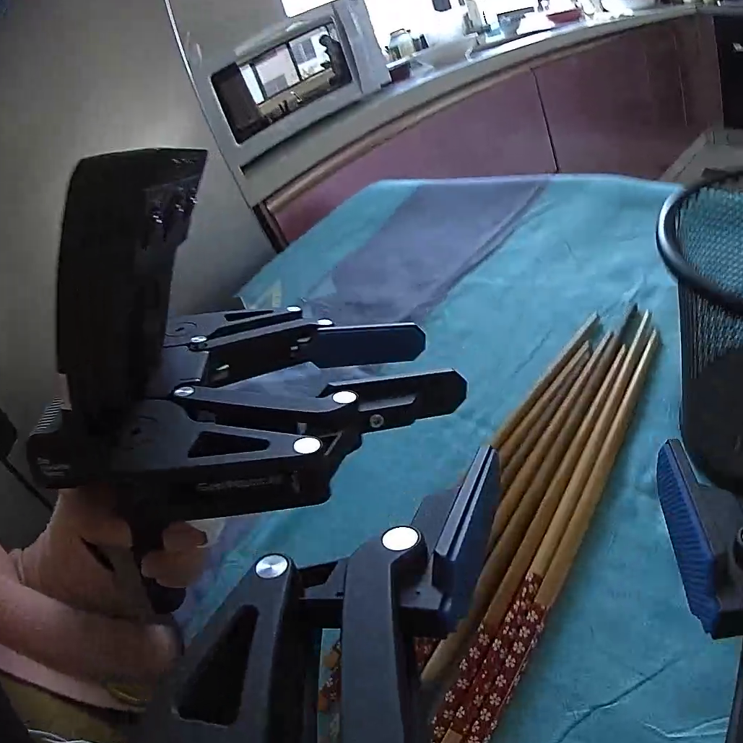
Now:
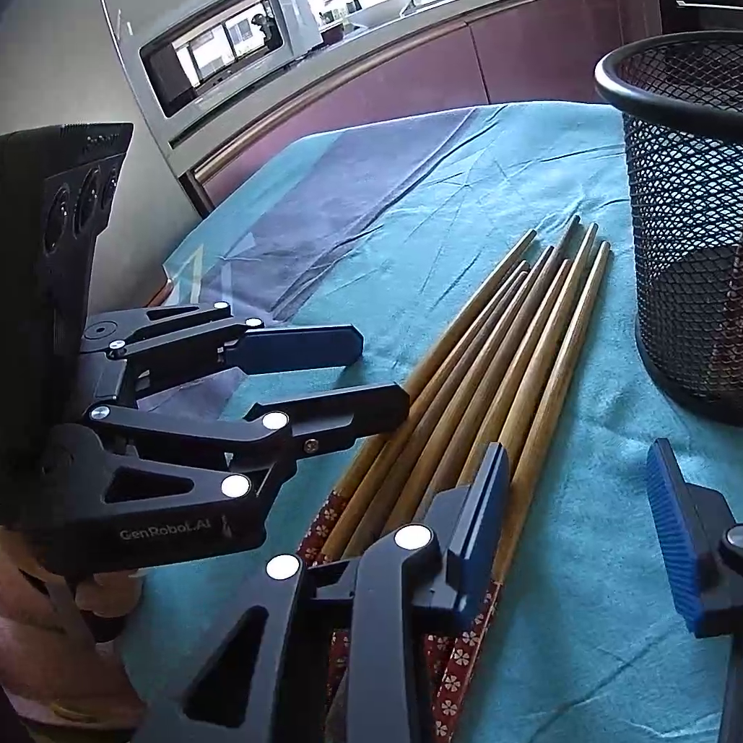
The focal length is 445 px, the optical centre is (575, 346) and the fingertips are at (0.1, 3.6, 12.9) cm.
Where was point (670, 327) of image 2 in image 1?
[707, 409]
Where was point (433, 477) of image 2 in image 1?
[506, 525]
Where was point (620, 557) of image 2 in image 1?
[651, 597]
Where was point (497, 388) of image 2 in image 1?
[562, 455]
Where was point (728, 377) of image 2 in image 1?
out of view
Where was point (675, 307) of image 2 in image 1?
[712, 393]
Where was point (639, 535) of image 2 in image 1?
[669, 581]
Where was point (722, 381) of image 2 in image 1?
out of view
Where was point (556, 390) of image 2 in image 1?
[607, 458]
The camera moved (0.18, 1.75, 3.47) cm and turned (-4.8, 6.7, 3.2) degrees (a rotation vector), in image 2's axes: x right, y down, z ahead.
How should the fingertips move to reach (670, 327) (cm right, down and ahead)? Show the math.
In image 1: (707, 409)
Lens distortion: too large to triangulate
Estimated depth ~ 12.3 cm
Right of the camera = (x - centre x) * depth / focal length = (670 - 575) * 12.3 / 445 = 2.6 cm
Down from the camera = (y - centre y) * depth / focal length = (327 - 346) * 12.3 / 445 = -0.5 cm
From the fingertips = (right, down, depth) - fingertips = (2.6, -0.5, 12.3) - (0.1, 3.6, 12.9) = (2.5, -4.1, -0.6) cm
If I closed now, would that point be between the fingertips? no
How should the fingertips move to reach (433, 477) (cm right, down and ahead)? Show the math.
In image 1: (506, 525)
Lens distortion: too large to triangulate
Estimated depth ~ 13.0 cm
Right of the camera ~ -4.5 cm
Down from the camera ~ 4.1 cm
From the fingertips = (right, down, depth) - fingertips = (-4.5, 4.1, 13.0) - (0.1, 3.6, 12.9) = (-4.6, 0.5, 0.1) cm
If I closed now, would that point be between the fingertips? maybe
